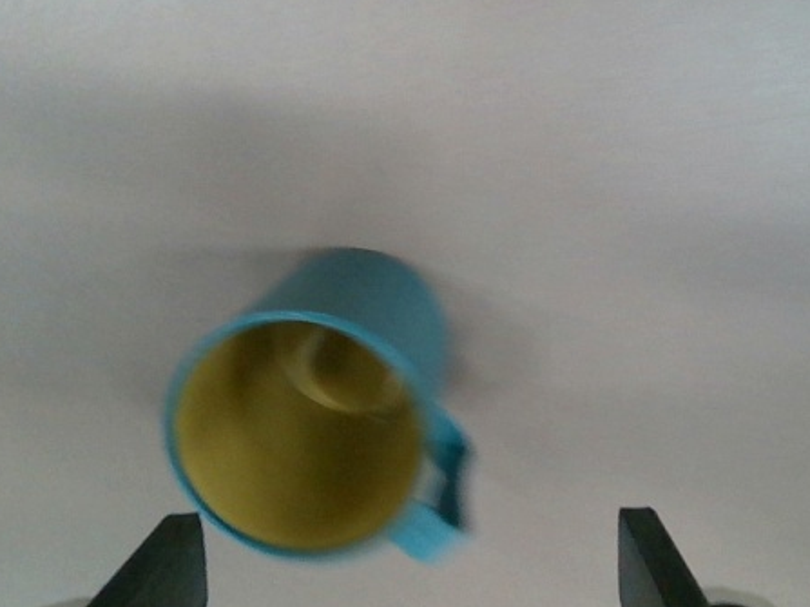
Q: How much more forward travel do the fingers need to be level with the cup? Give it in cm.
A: ~11.9 cm
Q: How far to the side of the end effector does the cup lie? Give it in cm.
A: left 4.8 cm
